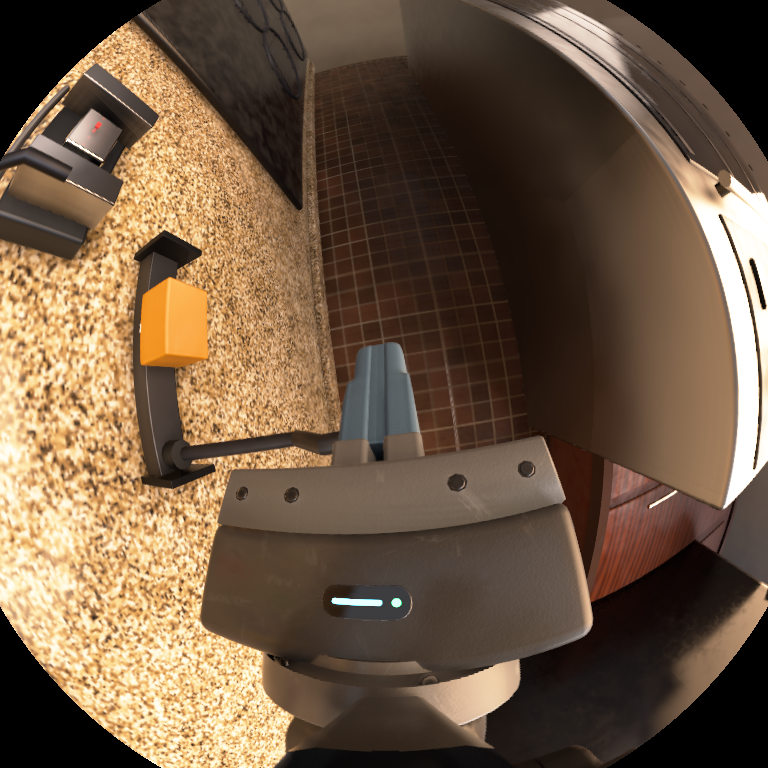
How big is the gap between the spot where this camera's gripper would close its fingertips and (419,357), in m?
0.683

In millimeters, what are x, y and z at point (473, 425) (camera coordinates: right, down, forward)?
(273, 127, 780)

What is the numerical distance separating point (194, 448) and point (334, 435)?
0.460ft

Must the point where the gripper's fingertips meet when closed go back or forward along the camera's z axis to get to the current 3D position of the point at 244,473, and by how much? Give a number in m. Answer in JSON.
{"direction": "back", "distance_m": 0.059}

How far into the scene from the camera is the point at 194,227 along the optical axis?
0.264 m

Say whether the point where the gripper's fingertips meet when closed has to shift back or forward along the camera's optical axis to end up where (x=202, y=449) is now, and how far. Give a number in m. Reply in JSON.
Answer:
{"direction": "forward", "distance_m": 0.065}

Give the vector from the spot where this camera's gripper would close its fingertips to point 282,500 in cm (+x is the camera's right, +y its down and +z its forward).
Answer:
(-2.9, 3.6, -6.7)

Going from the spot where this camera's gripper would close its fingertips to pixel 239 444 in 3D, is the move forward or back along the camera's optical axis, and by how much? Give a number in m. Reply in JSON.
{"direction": "forward", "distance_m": 0.077}

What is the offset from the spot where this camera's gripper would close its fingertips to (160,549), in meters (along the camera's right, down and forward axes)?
(-0.222, 0.168, 0.030)

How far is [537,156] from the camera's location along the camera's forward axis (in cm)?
29.4

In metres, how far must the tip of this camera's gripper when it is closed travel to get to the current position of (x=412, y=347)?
0.687

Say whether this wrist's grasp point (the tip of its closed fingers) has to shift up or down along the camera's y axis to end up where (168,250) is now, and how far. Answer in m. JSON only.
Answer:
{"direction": "up", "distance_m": 0.133}

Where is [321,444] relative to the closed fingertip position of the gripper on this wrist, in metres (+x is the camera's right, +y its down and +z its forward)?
(-0.043, 0.046, 0.043)

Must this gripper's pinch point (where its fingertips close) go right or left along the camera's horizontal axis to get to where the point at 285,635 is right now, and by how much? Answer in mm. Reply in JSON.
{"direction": "left", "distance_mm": 23}

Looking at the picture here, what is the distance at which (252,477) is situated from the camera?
7.1 cm

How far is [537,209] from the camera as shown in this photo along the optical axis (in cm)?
37.6

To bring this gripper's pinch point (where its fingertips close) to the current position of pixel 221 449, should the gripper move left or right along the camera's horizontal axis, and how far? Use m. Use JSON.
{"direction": "left", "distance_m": 0.145}

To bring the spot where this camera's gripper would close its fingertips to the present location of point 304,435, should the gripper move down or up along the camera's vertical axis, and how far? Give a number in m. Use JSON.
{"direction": "down", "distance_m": 0.045}

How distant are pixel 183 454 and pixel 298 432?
0.115 meters
